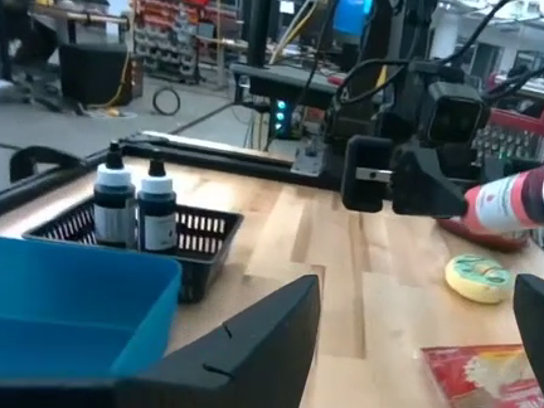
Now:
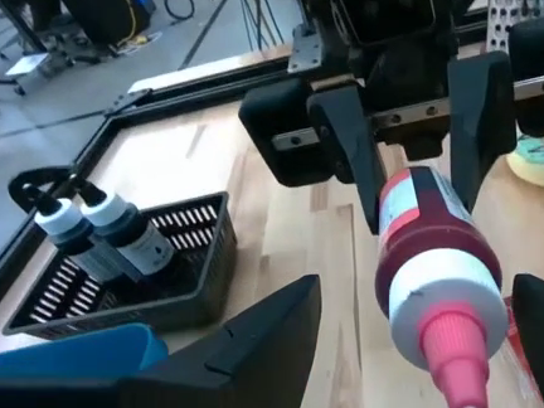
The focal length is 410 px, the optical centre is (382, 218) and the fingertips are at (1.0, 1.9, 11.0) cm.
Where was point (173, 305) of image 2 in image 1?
[189, 263]
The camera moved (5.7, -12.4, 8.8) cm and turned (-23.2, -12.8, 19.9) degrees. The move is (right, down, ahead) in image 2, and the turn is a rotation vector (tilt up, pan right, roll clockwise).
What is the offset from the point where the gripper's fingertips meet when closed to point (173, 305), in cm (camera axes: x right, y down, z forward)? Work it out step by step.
Match in image 1: (189, 263)
Lens distortion: small
With the camera's turn undone = (189, 263) rotated by (23.2, 12.8, -19.9) degrees = (287, 144)
Disparity in y = 144 - 305 = -161 px
Pixels from centre = 144 - 218 = -74 px
Depth = (focal length · move down - pixels from centre · move ahead) / disparity = (410 · (-12.4) - (-74) · 8.8) / (-161) = (-5084 - (-651.2)) / (-161) = -4432.8 / (-161) = 27.5 cm
Right of the camera ≈ -14.2 cm
Down from the camera ≈ 5.9 cm
From the fingertips = (right, down, depth) - fingertips = (-14.2, 5.9, 27.5) - (1.0, 1.9, 11.0) = (-15.2, 4.0, 16.5) cm
Would the fingertips close on that exact spot? no
